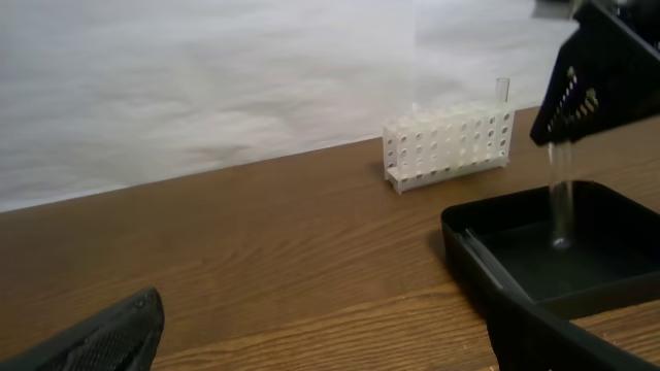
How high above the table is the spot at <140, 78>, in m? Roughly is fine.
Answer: ~0.18 meters
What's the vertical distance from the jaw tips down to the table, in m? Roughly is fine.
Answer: ~0.18 meters
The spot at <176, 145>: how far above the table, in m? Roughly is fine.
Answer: ~0.06 meters
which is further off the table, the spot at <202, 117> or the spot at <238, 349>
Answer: the spot at <202, 117>
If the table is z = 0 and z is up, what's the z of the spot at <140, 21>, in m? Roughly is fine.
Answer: ~0.26 meters
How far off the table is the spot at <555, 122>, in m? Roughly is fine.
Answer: ~0.15 meters
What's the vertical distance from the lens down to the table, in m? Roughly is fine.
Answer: ~0.26 meters
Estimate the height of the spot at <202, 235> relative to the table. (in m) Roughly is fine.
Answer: ~0.00 meters
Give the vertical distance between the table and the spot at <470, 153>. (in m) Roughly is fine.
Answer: ~0.03 meters
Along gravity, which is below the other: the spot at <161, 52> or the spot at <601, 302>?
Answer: the spot at <601, 302>
